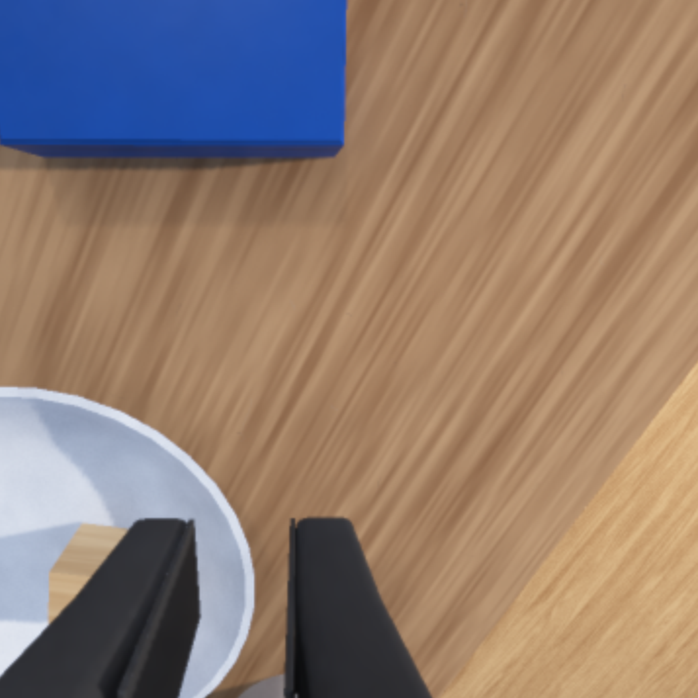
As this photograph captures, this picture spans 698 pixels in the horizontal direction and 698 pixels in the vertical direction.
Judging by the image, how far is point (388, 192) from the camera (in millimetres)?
183

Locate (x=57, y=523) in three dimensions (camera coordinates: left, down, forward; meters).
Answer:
(0.115, 0.069, 0.189)

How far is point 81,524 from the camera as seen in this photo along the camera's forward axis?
187 mm

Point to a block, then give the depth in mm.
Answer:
[165, 69], 140 mm

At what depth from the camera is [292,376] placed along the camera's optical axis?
19.3 cm

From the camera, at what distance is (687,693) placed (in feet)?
3.52

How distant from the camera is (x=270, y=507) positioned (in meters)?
0.20

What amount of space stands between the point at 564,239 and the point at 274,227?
0.332ft

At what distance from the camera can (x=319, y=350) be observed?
19.2cm

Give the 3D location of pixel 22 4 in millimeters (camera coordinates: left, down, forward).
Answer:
(82, -85, 133)

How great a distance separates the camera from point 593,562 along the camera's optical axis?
0.97 m

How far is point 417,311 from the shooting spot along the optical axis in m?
0.19
